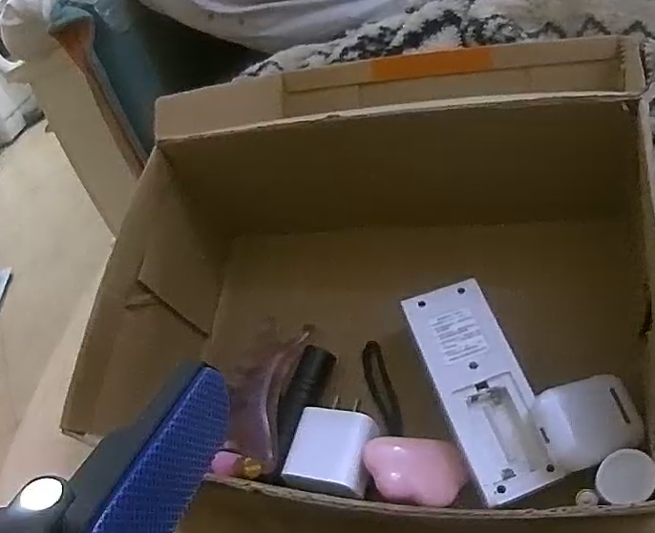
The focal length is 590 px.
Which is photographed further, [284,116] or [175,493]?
[284,116]

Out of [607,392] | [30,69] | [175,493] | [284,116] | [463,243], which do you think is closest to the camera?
[175,493]

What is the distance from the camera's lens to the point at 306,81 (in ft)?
1.59

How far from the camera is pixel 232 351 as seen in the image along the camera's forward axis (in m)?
0.38

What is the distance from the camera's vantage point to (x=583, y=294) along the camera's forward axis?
0.30 metres

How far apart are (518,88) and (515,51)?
0.03m

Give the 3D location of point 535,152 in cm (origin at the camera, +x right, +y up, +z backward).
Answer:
(10.5, 5.8, -28.2)

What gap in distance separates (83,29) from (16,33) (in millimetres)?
366

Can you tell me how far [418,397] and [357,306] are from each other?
7.1 cm

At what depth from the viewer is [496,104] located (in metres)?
0.26

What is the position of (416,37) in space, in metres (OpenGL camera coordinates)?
(0.072, 0.197, -0.477)

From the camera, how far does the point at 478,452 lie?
0.26m

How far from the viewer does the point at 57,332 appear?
1.30 meters

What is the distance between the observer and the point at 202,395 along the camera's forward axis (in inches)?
4.38

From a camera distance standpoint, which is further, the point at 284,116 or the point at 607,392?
the point at 284,116

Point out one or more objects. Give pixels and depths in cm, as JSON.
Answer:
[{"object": "white earbud case", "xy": [591, 418], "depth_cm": 24.2}, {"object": "white charger plug", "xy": [328, 447], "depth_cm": 28.9}, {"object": "open cardboard box", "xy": [386, 199], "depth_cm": 35.0}, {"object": "pink case", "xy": [412, 471], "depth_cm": 26.5}, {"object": "white remote", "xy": [472, 385], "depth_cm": 27.6}, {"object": "black flashlight", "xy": [306, 380], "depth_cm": 32.9}]

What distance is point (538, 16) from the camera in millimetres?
442

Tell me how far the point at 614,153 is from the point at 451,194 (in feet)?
0.32
